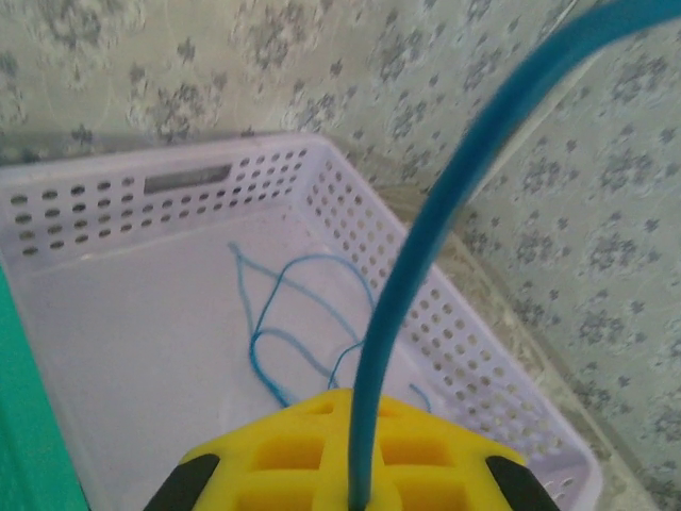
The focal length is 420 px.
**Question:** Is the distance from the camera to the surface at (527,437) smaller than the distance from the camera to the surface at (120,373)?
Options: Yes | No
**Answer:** No

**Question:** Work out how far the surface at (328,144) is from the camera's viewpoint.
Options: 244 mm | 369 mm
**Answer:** 369 mm

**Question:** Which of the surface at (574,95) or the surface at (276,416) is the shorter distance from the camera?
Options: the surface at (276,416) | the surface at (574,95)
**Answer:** the surface at (276,416)

